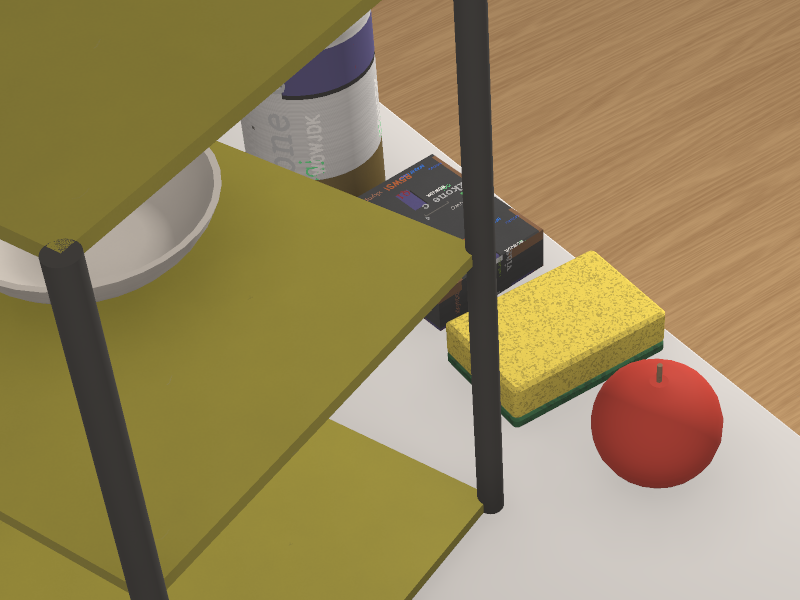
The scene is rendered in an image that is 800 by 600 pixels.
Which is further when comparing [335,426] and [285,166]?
[285,166]

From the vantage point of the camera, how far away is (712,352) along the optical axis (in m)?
2.141

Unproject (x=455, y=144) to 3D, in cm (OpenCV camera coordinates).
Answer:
(7.8, -21.8, 247.0)

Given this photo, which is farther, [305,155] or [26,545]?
[305,155]

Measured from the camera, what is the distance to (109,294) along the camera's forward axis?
26.73 inches

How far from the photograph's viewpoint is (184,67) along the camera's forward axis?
21.79 inches

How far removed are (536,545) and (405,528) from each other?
2.38 inches

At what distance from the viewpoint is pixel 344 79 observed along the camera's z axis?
91.1 centimetres

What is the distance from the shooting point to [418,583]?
0.788 m

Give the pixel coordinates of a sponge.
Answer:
(563,335)

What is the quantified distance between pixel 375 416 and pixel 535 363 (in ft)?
0.276

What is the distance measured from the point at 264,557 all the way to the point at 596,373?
190 mm

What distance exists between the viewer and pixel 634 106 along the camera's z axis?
8.230 ft

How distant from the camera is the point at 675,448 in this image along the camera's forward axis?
0.790m

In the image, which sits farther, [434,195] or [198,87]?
[434,195]

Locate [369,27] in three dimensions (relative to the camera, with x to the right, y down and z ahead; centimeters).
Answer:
(-1.6, -14.1, 91.5)

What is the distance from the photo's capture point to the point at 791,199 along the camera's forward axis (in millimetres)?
2339

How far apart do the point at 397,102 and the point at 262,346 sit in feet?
6.213
